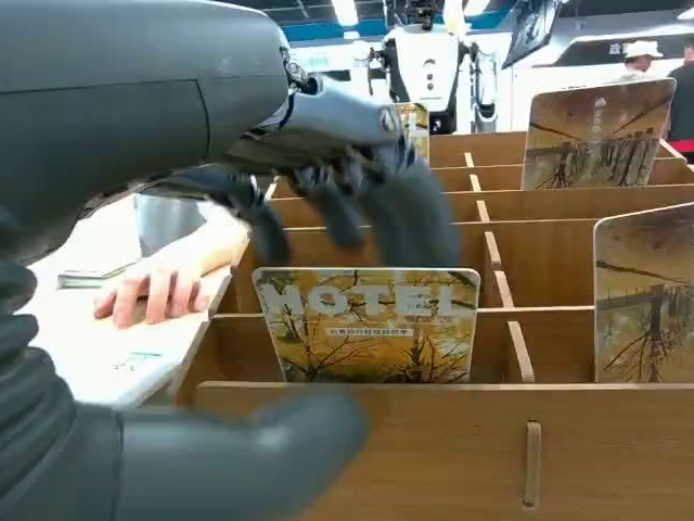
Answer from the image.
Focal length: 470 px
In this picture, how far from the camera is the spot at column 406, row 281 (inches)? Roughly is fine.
4 inches.

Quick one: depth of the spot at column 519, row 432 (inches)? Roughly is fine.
4 inches.

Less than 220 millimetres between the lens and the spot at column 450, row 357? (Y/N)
Y.

